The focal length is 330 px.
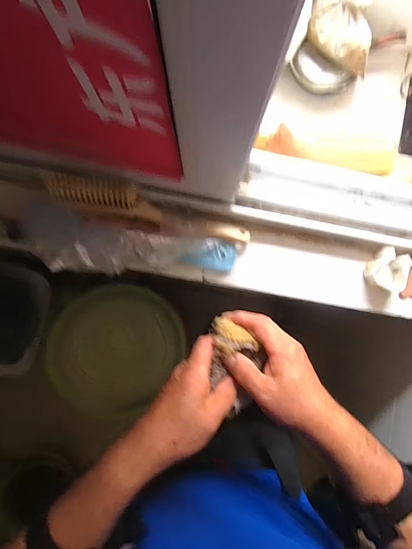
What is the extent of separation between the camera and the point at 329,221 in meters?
0.443

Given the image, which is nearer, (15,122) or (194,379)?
(194,379)

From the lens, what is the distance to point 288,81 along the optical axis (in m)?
1.458

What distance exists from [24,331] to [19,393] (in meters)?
0.484

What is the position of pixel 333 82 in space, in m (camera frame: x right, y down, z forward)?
(0.559, -0.810, 1.423)

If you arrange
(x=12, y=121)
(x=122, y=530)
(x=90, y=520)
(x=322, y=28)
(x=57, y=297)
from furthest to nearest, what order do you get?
(x=322, y=28) > (x=57, y=297) > (x=12, y=121) > (x=122, y=530) > (x=90, y=520)

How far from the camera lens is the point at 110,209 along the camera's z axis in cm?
41.2

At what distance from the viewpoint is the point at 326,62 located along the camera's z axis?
4.571 ft

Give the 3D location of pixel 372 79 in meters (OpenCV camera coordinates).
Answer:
(0.805, -0.916, 1.556)

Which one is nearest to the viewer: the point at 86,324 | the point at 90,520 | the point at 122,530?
the point at 90,520

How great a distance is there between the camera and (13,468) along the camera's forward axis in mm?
1411

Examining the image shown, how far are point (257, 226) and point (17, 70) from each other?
0.367 meters

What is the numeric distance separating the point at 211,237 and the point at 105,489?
29.0 centimetres

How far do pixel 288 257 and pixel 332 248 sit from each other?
6.4 centimetres

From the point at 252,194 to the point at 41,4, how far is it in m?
0.313

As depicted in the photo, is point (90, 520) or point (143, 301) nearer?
point (90, 520)

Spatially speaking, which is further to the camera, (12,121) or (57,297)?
(57,297)

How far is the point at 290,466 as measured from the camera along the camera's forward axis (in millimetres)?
493

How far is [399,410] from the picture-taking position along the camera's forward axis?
1.841 ft

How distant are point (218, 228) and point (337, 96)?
1.389 meters

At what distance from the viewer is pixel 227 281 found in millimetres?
455

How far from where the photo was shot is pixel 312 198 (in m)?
0.458

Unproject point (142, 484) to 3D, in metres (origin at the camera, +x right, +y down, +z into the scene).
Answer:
(-0.056, 0.194, 0.292)
